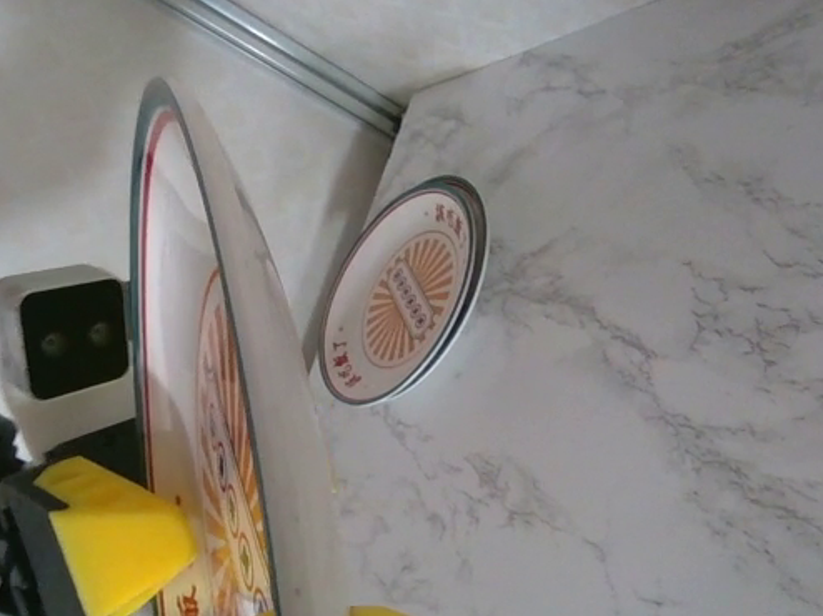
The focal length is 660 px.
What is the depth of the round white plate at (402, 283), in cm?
54.1
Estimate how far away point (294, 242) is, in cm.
75.6
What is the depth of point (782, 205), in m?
0.32
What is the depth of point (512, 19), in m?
0.51
